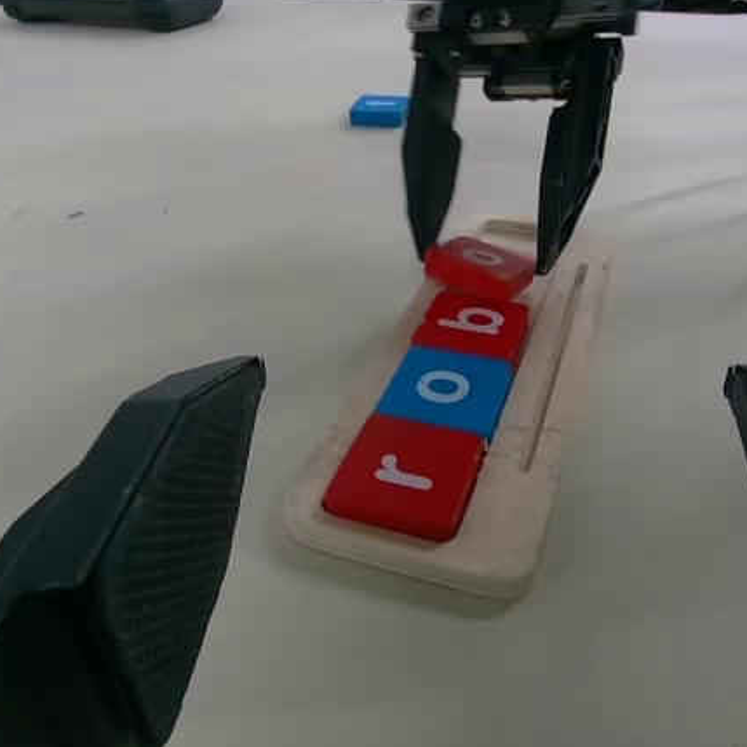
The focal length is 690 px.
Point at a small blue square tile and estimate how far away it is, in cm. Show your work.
Position in the image: (439, 387)
Edge pixels: (395, 376), (503, 401)
Apparent size = sqrt((503 - 395)^2 + (401 - 376)^2) = 111 px
Actual size: about 2.9 cm
Depth = focal length * actual size / apparent size = 690 * 2.9 / 111 = 18.0 cm
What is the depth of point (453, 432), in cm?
16.2
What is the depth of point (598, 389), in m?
0.195
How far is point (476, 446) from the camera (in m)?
0.159
